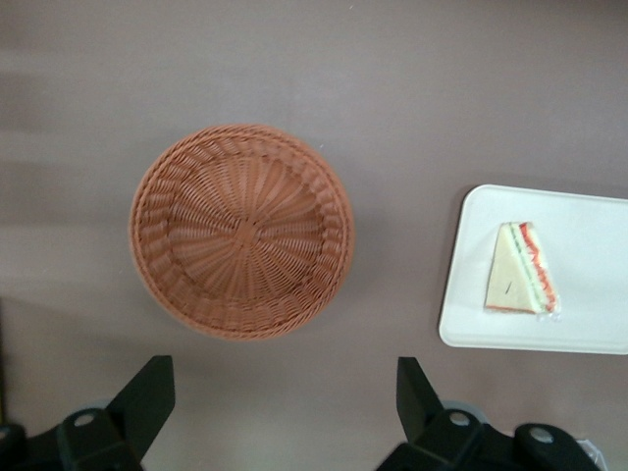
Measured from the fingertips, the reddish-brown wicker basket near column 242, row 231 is 39.4 centimeters away.
